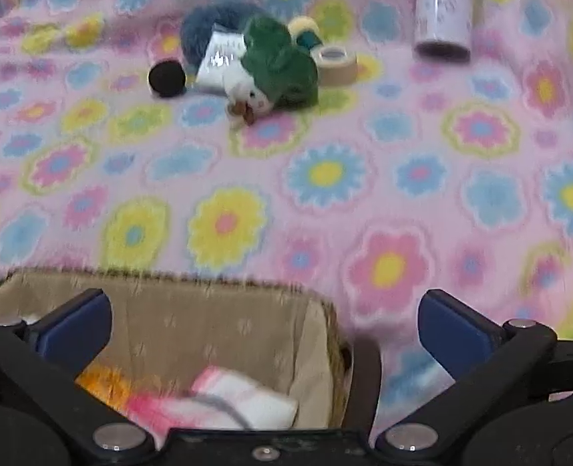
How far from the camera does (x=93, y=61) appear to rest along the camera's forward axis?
537mm

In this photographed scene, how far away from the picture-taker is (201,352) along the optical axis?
316 millimetres

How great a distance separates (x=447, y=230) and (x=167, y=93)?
1.014 feet

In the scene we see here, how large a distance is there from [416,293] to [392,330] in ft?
0.087

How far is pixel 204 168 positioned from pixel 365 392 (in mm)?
240

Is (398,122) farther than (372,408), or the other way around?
(398,122)

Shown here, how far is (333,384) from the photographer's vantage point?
230 mm

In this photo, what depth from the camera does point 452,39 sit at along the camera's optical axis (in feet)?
1.478

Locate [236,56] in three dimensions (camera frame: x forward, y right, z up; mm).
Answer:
(453, -47, 167)

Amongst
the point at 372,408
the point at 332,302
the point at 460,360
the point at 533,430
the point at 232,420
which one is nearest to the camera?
the point at 533,430

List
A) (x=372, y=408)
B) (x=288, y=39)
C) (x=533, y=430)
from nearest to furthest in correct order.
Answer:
1. (x=533, y=430)
2. (x=372, y=408)
3. (x=288, y=39)

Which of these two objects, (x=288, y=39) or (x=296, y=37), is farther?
(x=296, y=37)

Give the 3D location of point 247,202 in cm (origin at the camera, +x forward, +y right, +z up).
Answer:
(34.3, -2.7, 2.1)

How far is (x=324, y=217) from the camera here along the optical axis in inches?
12.99

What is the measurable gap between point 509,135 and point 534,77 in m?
0.086

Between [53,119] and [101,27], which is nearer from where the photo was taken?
[53,119]

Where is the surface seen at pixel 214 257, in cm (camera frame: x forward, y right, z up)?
(32.2, -4.7, -1.6)

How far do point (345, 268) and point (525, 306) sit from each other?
11.3 centimetres

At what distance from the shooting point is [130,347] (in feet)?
1.065

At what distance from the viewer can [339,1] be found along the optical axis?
511 mm

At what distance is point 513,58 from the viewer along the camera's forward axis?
16.95 inches

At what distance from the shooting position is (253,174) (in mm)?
368

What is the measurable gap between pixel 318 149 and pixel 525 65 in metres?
0.223
